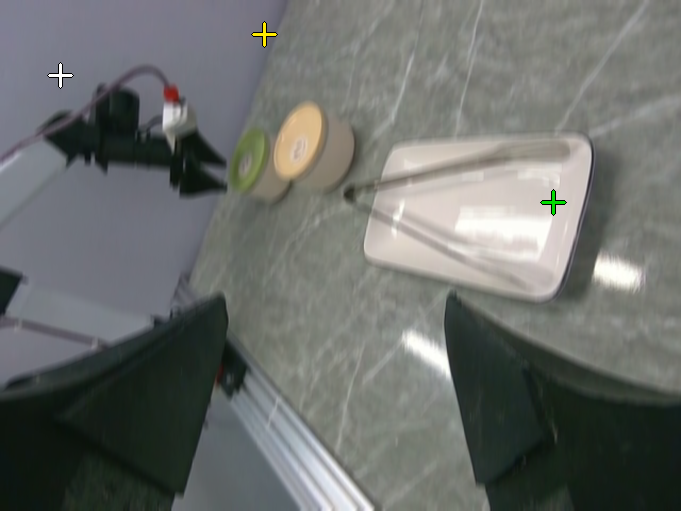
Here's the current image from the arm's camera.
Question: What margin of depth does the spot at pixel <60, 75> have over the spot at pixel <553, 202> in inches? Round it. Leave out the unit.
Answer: 15

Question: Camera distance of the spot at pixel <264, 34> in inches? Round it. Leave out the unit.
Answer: 37

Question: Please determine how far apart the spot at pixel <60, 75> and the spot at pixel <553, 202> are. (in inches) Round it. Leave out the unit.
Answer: 34

